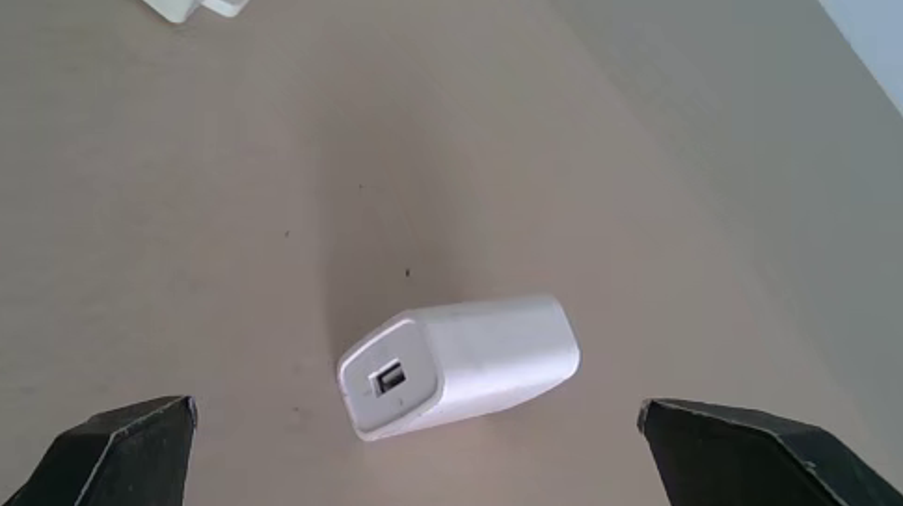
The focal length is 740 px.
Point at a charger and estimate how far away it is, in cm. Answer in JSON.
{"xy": [460, 363], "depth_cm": 16.6}
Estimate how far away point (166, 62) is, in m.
0.210
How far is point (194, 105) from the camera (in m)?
0.211
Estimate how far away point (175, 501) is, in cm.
9.7
